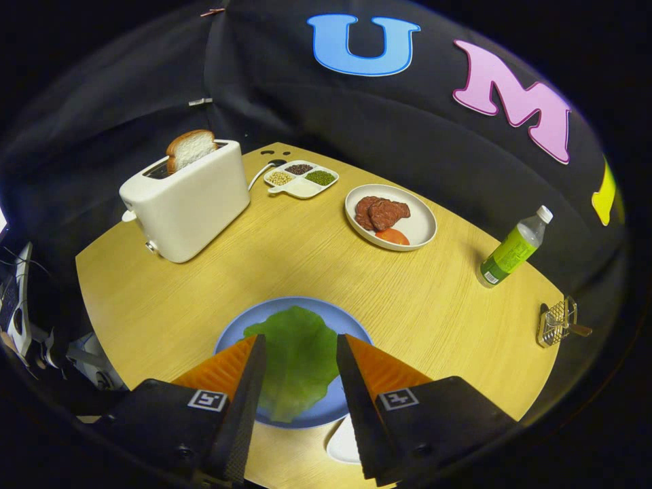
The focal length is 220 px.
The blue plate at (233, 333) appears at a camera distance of 0.231 m.
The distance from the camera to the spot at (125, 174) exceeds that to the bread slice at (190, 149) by 0.276 m.
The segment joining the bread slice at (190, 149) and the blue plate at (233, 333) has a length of 0.302 m.
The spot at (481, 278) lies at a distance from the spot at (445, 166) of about 0.343 m.
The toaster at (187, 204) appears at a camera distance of 0.280 m.
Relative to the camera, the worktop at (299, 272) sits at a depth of 0.342 m.
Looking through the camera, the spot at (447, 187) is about 0.538 m away.
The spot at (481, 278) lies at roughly 0.358 m from the camera.
